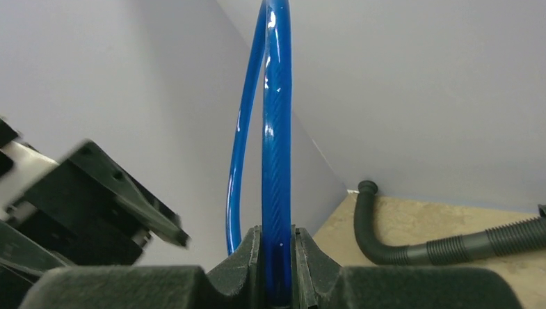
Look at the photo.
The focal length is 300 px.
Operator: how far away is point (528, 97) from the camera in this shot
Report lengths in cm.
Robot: 40.2 cm
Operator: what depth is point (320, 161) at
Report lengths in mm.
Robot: 929 mm
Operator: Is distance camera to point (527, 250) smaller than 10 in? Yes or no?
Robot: no
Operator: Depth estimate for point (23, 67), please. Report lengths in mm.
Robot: 628 mm
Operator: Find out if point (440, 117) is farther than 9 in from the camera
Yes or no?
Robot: yes
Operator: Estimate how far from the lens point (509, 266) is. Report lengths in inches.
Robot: 18.1 in
